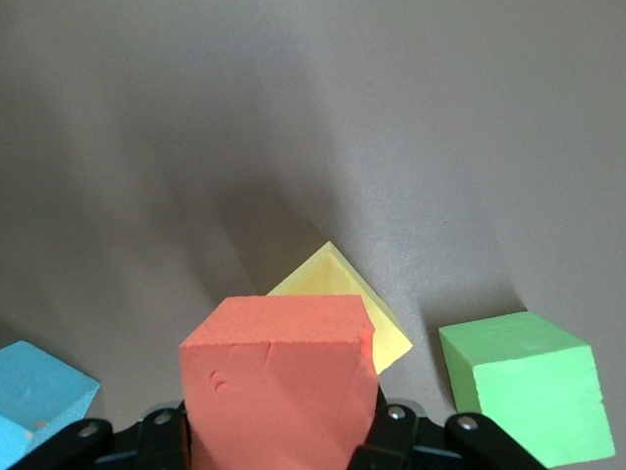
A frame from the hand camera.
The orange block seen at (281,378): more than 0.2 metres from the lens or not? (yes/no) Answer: No.
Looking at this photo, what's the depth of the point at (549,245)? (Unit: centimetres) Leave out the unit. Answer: 23.5
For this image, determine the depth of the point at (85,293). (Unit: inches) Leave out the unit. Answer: 9.8
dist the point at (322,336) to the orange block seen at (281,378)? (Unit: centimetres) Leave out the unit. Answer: 1.7
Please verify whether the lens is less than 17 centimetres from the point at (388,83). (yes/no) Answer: No.
